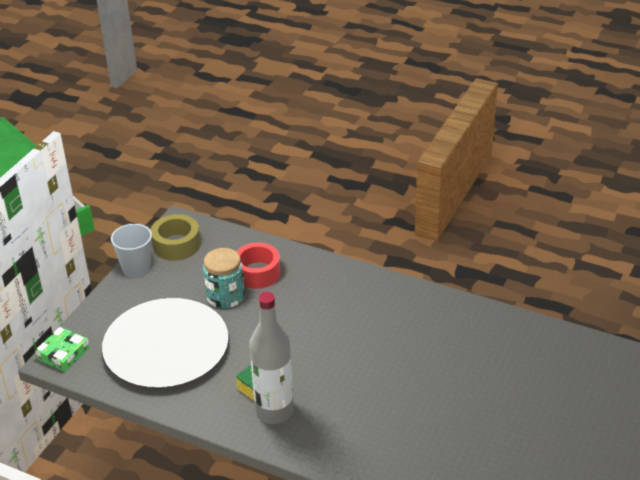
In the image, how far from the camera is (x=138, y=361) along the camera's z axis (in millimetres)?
2406

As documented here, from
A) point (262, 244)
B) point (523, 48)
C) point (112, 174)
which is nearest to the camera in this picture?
point (262, 244)

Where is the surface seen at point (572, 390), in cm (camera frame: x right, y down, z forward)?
(50.4, 30.0, 232.2)

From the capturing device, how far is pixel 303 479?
217.6cm

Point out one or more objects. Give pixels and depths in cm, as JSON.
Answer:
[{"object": "bottle", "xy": [271, 365], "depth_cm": 216.8}, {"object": "plate", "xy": [165, 342], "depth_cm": 244.7}]

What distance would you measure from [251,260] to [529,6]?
9.255ft

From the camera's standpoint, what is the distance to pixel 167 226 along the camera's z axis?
2.703 meters

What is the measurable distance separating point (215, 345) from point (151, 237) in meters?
0.315

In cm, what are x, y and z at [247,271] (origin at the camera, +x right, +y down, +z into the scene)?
(-15.9, 6.9, 254.9)

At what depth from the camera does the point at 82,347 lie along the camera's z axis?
7.941ft

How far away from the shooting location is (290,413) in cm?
228.0

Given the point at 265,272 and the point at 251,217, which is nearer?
the point at 265,272

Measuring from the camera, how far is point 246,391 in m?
2.320

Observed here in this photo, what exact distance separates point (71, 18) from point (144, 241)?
8.816ft

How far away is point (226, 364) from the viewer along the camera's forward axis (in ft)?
7.873

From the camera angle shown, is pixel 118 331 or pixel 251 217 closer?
pixel 118 331

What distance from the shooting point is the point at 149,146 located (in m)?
4.285

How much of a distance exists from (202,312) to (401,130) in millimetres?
1993
